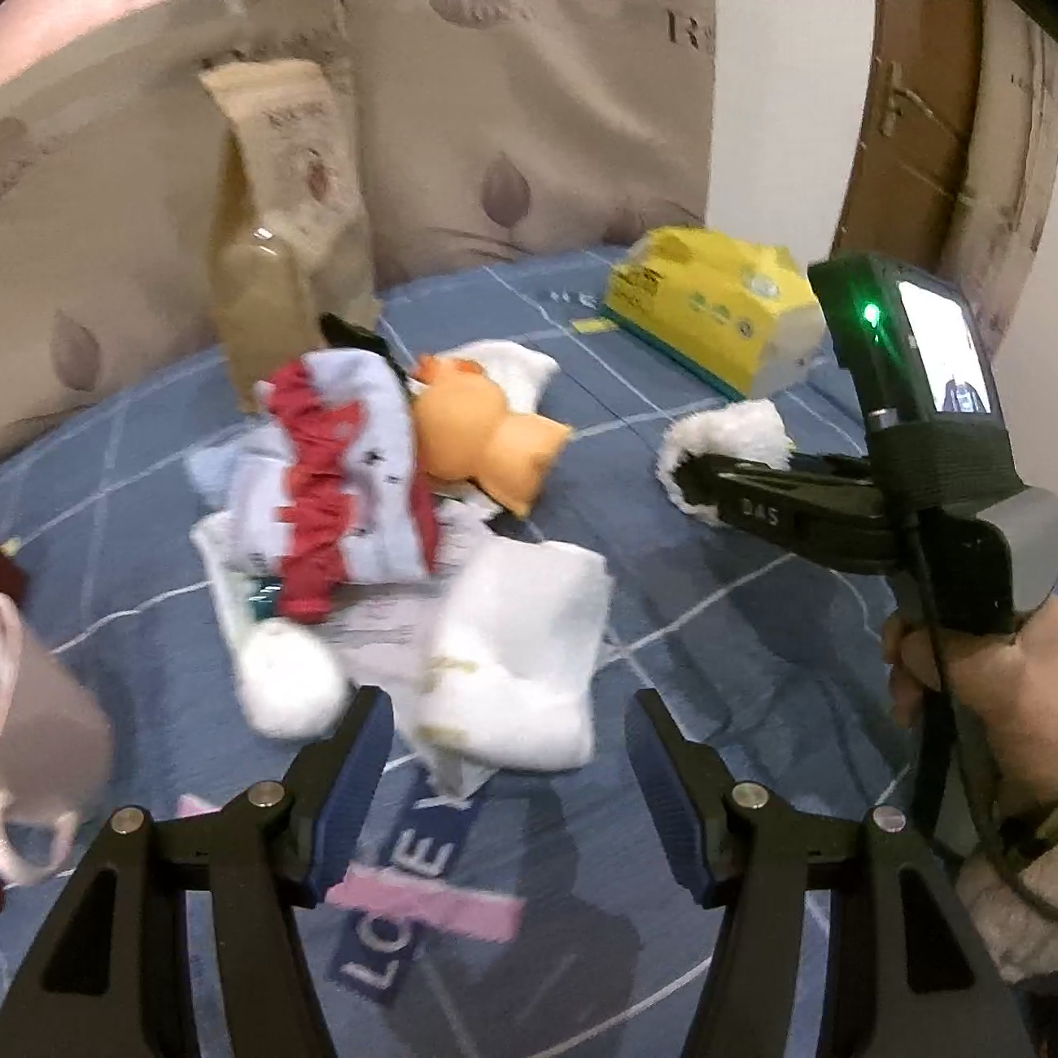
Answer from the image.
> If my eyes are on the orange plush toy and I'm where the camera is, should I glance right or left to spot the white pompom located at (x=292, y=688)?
left
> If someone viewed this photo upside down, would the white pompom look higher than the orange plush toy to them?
yes
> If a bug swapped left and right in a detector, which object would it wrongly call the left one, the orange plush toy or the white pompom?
the orange plush toy
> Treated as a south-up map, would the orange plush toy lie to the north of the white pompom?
no
